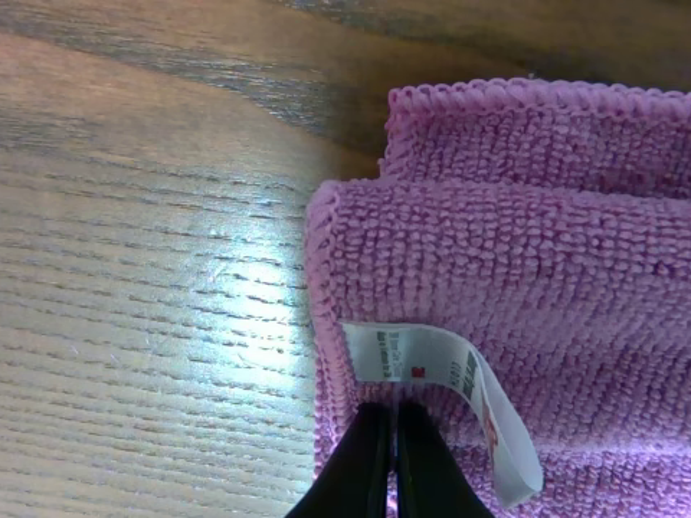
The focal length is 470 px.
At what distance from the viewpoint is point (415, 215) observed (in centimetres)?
6.7

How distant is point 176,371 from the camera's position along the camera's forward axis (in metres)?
0.100

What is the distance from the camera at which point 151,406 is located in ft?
0.341

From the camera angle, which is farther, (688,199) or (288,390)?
(288,390)

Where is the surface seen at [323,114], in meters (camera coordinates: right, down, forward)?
(-0.003, -0.024, 0.078)

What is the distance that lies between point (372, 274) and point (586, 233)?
0.031 m

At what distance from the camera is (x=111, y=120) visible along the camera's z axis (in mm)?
83

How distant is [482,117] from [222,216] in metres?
0.048

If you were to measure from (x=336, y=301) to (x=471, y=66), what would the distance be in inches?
1.67

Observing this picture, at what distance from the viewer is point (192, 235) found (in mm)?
89

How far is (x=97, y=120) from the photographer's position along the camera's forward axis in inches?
3.29

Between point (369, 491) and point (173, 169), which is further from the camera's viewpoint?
point (173, 169)

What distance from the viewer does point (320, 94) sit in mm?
77

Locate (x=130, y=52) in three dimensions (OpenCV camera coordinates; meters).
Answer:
(-0.035, -0.033, 0.079)

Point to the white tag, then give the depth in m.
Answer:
(431, 354), 0.076 m

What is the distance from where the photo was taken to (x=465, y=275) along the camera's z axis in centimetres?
6.7

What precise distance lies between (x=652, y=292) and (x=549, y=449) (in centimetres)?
3.8
